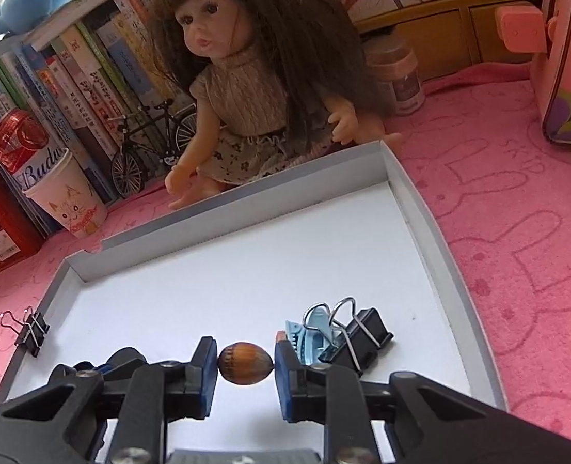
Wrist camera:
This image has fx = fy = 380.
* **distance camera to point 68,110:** 42.3cm
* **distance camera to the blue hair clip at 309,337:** 18.4cm
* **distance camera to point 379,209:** 25.9cm
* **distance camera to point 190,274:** 28.4cm
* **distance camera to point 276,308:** 22.6cm
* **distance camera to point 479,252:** 20.2cm
